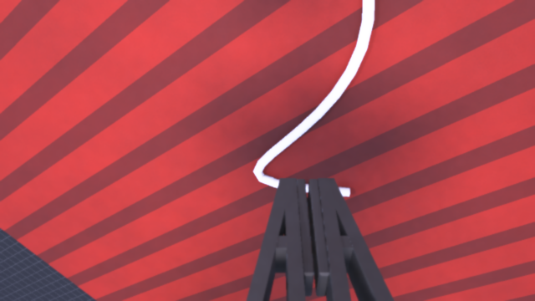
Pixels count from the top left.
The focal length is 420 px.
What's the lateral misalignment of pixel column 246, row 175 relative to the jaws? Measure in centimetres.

left 2.6 centimetres

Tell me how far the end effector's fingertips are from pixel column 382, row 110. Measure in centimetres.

about 15.2 centimetres

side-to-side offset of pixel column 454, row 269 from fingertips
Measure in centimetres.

right 13.2 centimetres

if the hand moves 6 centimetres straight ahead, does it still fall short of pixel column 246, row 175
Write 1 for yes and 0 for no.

1

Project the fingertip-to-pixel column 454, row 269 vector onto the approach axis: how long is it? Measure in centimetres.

about 10.5 centimetres

